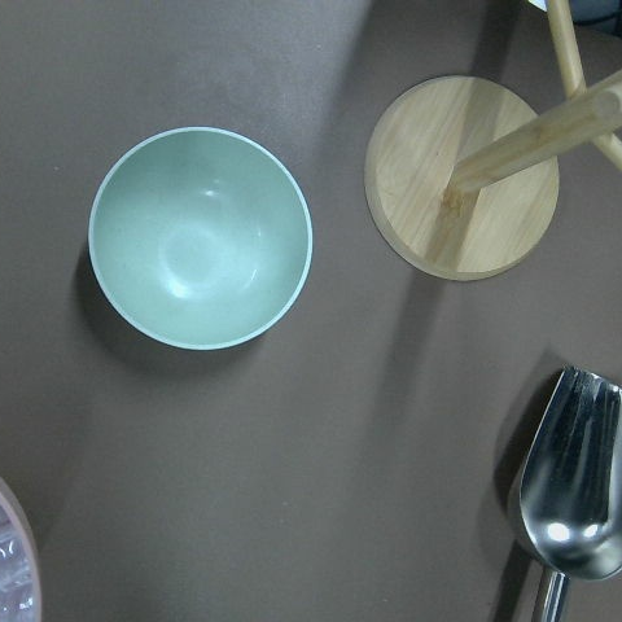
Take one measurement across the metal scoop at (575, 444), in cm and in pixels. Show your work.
Real size ≈ 14.4 cm
Endpoints: (575, 368), (575, 577)
Size in pixels = 577 − 368 = 209 px
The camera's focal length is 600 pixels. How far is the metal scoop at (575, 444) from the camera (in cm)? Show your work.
Depth = focal length × real size / size in pixels = 600 × 14.4 / 209 = 41.3 cm
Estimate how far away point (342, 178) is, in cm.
43.3
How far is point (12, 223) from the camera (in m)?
0.396
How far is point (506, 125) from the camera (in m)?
0.441
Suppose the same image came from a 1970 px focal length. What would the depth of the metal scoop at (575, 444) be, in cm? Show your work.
Depth = focal length × real size / size in pixels = 1970 × 14.4 / 209 = 135.7 cm
